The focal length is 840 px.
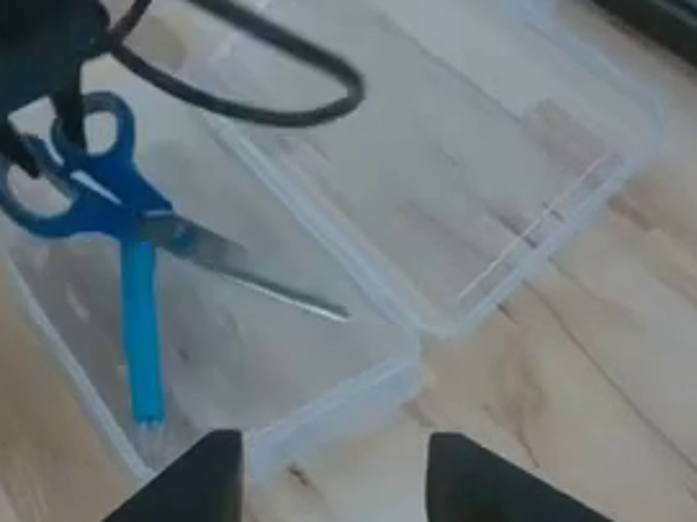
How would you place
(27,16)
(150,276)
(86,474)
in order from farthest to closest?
(150,276) > (86,474) > (27,16)

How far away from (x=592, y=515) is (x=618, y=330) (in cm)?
30.5

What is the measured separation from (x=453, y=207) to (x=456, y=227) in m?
0.013

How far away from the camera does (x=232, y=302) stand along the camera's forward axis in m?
0.383

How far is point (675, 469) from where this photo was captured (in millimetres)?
335

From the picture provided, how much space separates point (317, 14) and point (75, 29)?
25.8 centimetres

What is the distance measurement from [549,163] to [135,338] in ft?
0.726

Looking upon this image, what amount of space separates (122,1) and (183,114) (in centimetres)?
11.1

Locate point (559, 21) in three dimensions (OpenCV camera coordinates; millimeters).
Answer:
(116, -133, 496)

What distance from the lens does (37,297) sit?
38.6 centimetres

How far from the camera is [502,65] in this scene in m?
0.475

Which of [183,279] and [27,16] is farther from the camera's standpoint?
[183,279]

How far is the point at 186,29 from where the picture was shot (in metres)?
0.501

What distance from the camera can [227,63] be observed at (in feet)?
1.583

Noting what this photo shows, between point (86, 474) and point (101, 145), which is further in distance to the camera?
point (101, 145)

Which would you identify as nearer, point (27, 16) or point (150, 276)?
point (27, 16)

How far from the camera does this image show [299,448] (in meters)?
0.340

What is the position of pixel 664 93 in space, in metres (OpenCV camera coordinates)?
(0.162, -0.085, 0.459)

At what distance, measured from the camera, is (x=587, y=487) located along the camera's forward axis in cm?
33.0

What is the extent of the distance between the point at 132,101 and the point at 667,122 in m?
0.282

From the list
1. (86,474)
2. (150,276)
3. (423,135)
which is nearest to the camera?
(86,474)

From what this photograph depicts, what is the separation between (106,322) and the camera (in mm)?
376

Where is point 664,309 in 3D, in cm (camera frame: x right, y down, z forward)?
(13.6, 2.2, 38.0)
